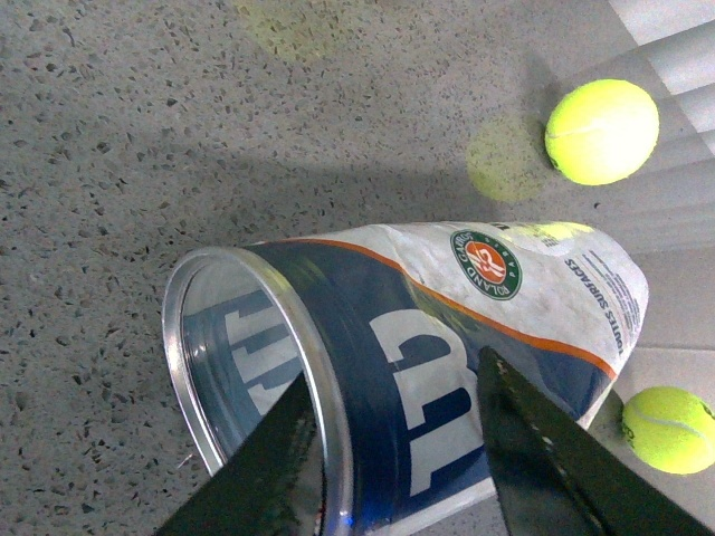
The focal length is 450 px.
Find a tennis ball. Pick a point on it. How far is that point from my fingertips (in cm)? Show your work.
Where the fingertips would meet: at (395, 368), depth ≈ 10.2 cm
Tennis ball: at (601, 131), depth ≈ 27.7 cm
Ahead = object depth − fingertip depth = 27.7 − 10.2 = 17.5 cm
Right of the fingertips ≈ 14.4 cm
Down from the fingertips ≈ -11.1 cm
Total distance = √(ahead² + right² + down²) = √(17.5² + 14.4² + (-11.1)²) = 25.2 cm
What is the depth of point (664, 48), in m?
0.548
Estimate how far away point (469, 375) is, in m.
0.102
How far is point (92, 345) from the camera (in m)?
0.112
